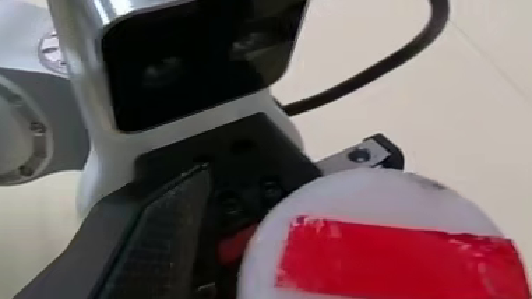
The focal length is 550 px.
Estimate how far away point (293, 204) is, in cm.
9.3
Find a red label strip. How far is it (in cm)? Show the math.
Position in the image: (419, 267)
Opposite edges: (285, 249), (526, 280)
Apparent span = sqrt((526 - 285)**2 + (280 - 249)**2) = 243 px
Real span ~ 3.7 cm
Depth = focal length * real span / apparent span = 550 * 3.7 / 243 = 8.4 cm
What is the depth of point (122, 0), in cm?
9.4
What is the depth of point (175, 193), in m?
0.08
